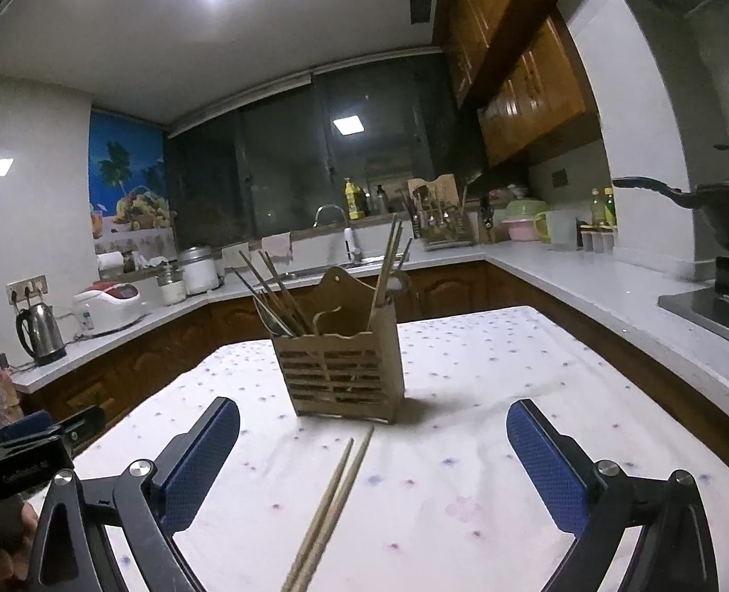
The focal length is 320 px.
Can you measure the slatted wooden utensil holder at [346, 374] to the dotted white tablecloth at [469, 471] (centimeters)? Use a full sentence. The estimated distance from the dotted white tablecloth at [469, 471] to the slatted wooden utensil holder at [346, 374] is 17.6 centimeters.
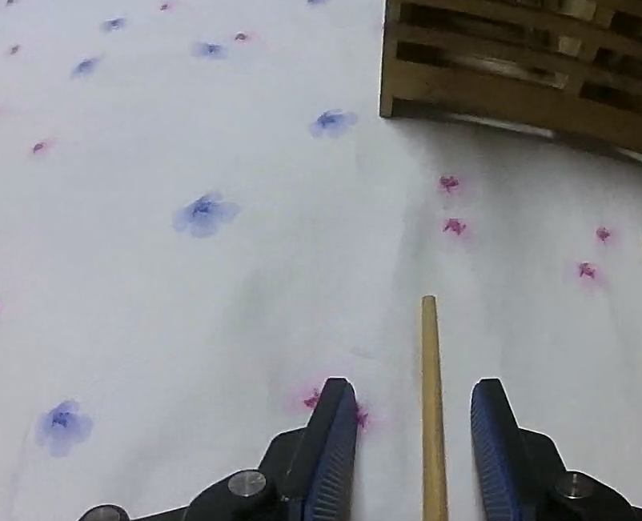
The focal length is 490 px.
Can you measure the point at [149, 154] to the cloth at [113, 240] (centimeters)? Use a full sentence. The estimated distance from the cloth at [113, 240] to the point at [149, 154] is 3.8 centimeters.
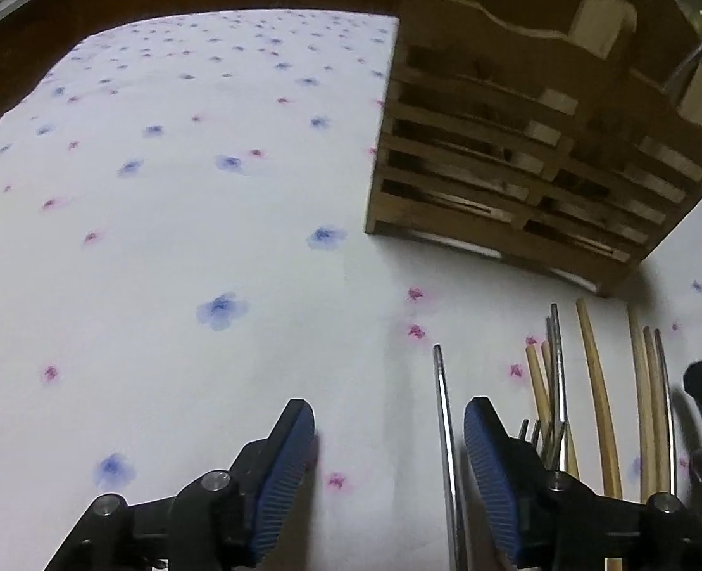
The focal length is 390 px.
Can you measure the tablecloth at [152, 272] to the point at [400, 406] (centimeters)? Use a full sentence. The estimated distance from the point at [400, 406] to the tablecloth at [152, 272] is 12.2 centimeters.
